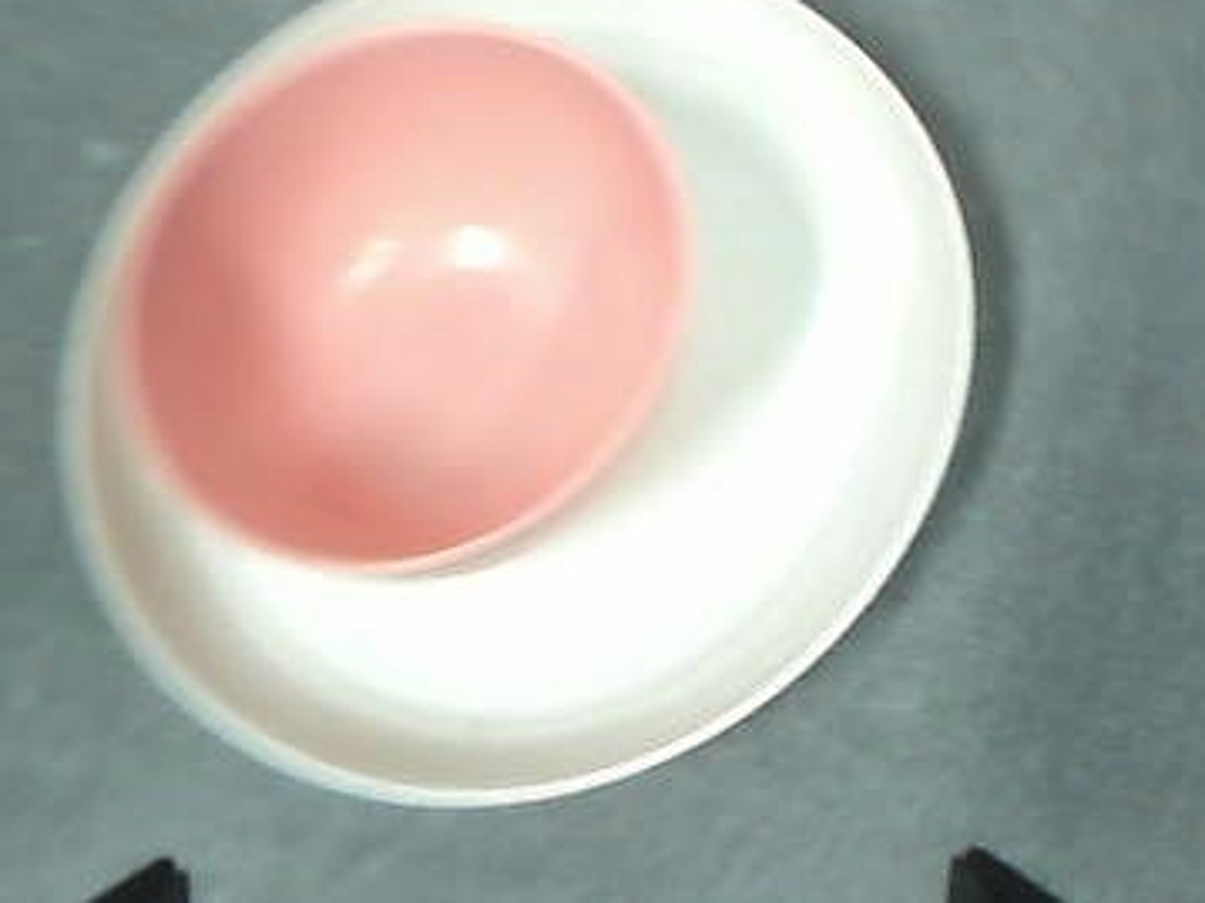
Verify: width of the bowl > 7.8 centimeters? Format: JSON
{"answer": true}

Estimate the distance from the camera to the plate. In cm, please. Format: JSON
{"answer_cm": 33.8}

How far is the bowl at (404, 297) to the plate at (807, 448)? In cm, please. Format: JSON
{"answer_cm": 10.8}

